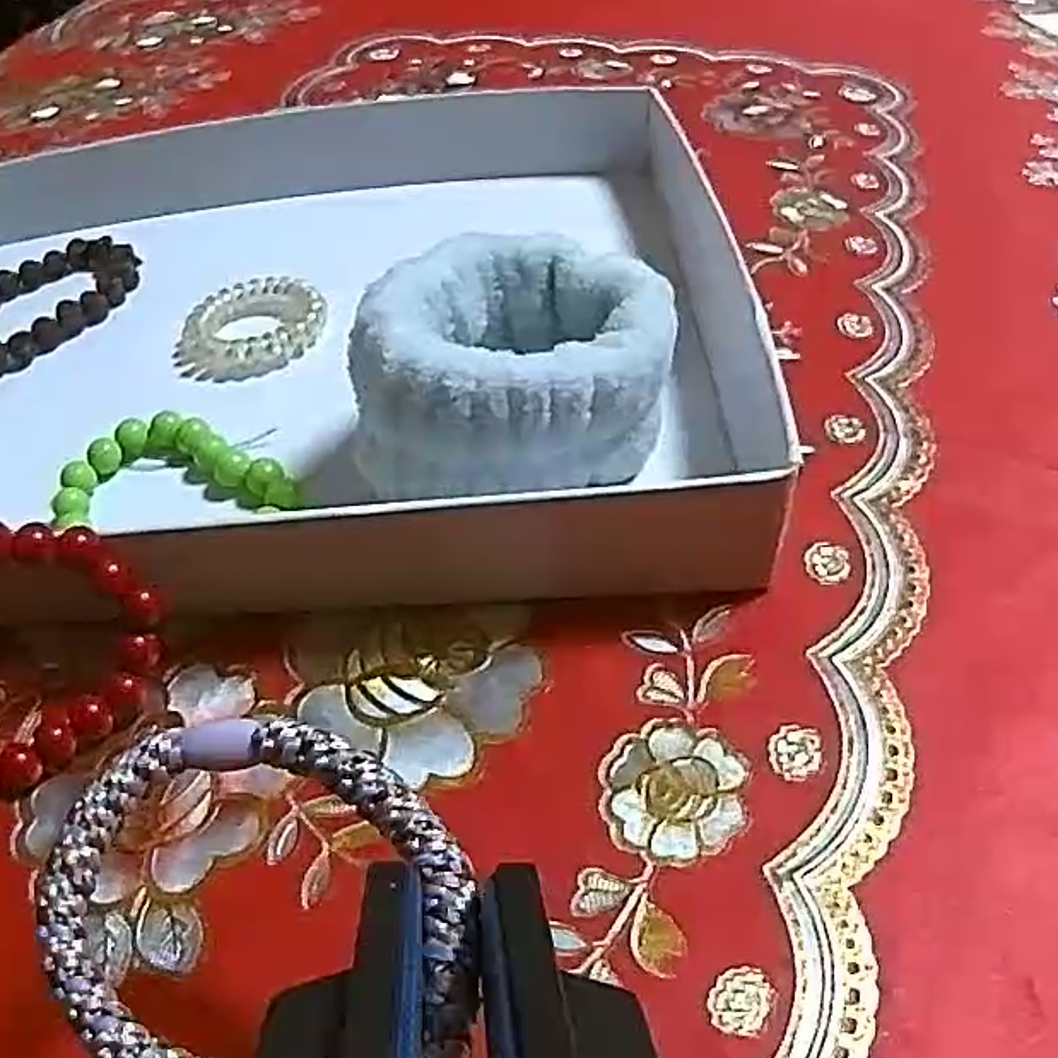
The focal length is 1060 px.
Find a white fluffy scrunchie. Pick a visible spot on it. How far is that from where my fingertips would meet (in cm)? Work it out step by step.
Where the fingertips would meet: at (429, 919), depth: about 12.9 cm
White fluffy scrunchie: at (506, 359), depth: about 20.5 cm
Ahead = object depth - fingertip depth = 20.5 - 12.9 = 7.6 cm
Right of the fingertips: about 1.6 cm
Down from the fingertips: about -9.0 cm
Straight-line distance = sqrt(ahead^2 + right^2 + down^2) = sqrt(7.6^2 + 1.6^2 + (-9.0)^2) = 11.9 cm
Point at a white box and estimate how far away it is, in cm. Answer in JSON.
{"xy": [335, 190], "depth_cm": 36.1}
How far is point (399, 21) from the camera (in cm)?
50.6
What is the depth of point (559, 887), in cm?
18.3
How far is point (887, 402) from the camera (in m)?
0.259
